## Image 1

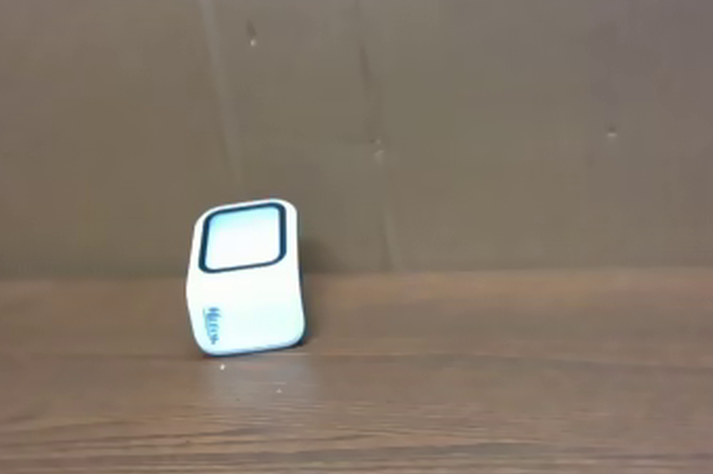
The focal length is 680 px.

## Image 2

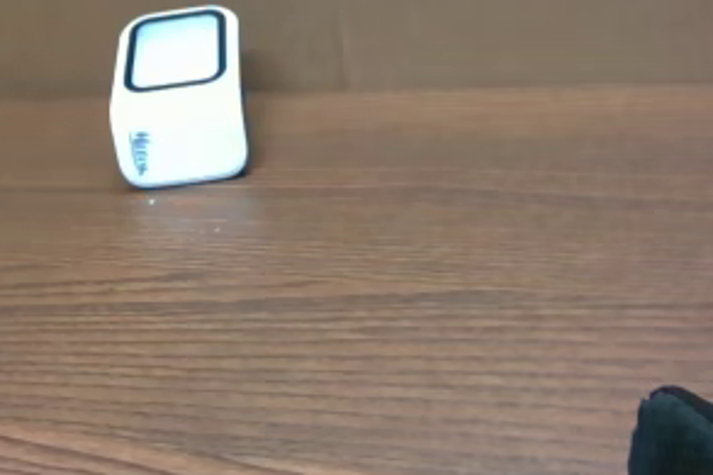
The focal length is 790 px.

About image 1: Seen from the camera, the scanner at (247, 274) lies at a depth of 52.5 cm.
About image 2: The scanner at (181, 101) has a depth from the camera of 52.3 cm.
